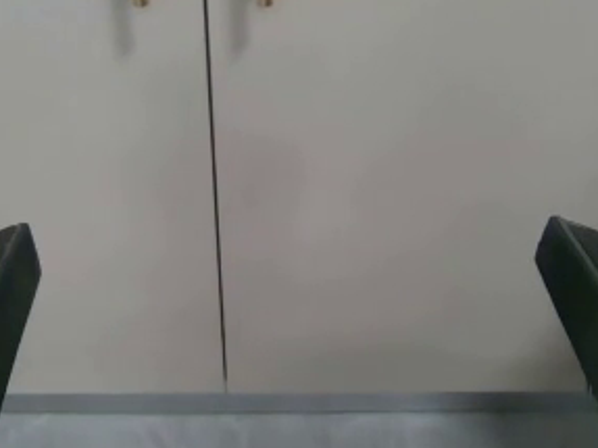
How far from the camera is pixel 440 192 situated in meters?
0.616

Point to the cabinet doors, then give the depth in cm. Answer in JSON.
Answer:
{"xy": [411, 140], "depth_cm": 57.8}

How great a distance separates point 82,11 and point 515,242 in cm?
43.3

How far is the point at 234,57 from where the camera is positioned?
1.708 feet

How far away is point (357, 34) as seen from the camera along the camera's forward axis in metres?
0.516

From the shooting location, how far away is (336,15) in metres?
0.505

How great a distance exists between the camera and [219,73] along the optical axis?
529mm

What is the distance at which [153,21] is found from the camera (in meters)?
0.497

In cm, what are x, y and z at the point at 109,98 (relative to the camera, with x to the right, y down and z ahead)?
(-15.0, -9.8, 53.2)

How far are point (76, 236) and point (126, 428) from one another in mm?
366

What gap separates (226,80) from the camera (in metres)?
0.531

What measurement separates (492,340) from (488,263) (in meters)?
0.121

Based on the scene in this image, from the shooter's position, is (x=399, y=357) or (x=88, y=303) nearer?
(x=88, y=303)

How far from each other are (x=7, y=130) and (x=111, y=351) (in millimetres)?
284

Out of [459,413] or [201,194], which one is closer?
[201,194]

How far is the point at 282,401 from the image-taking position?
904 millimetres

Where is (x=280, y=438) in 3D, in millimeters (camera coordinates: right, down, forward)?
(-26, 282, 877)

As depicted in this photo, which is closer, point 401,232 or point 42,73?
point 42,73
